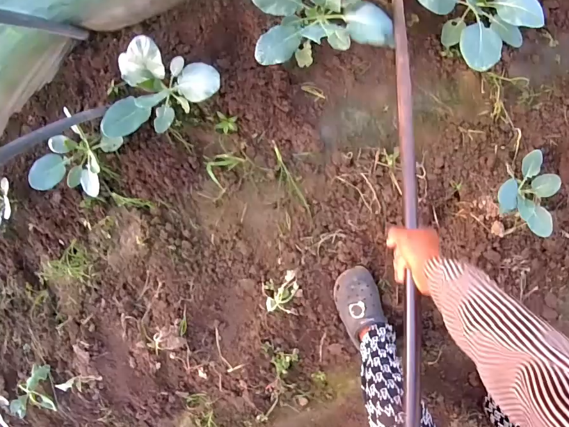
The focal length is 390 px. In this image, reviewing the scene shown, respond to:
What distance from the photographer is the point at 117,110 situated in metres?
0.804

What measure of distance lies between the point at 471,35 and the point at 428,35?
5.58 inches

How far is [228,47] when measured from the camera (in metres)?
0.933

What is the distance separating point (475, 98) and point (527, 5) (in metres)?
0.299

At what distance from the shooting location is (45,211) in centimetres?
99.7

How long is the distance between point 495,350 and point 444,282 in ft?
0.422

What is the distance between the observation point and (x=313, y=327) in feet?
3.193

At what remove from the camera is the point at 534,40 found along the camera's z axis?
83.2 centimetres

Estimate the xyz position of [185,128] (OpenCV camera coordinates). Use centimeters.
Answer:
(-25.7, -22.0, 97.6)

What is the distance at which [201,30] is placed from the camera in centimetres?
89.5

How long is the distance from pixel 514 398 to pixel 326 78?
2.725 ft

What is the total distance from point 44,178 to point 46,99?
0.288 m

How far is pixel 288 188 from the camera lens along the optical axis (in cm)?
98.2

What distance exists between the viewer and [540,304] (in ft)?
2.978

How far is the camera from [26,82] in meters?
0.899

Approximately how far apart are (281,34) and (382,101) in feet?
1.046

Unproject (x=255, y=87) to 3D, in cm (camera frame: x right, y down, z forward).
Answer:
(-7.7, -30.4, 92.1)

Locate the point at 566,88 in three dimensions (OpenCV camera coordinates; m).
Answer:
(0.734, -0.367, 0.822)
